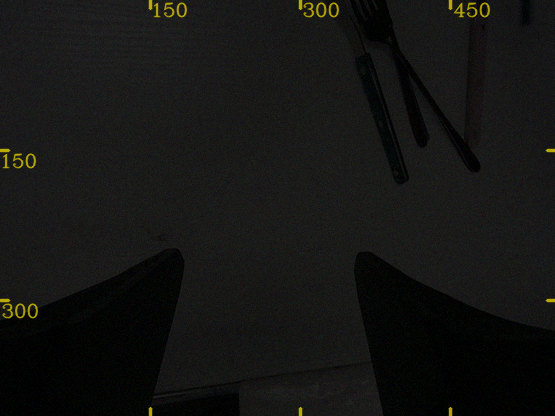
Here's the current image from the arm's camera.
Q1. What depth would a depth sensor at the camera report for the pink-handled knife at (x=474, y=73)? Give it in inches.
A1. 12.9

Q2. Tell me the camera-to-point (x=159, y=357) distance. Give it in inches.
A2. 4.9

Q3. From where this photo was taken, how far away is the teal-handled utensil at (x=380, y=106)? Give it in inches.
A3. 12.2

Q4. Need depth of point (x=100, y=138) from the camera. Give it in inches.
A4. 10.7

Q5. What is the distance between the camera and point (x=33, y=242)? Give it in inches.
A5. 10.7

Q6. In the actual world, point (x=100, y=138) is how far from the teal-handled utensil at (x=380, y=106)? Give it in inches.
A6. 8.8

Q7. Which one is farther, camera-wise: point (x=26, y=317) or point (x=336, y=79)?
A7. point (x=336, y=79)

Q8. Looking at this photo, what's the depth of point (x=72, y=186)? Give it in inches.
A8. 10.7

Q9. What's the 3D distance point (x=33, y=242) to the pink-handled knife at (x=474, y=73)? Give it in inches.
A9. 15.4

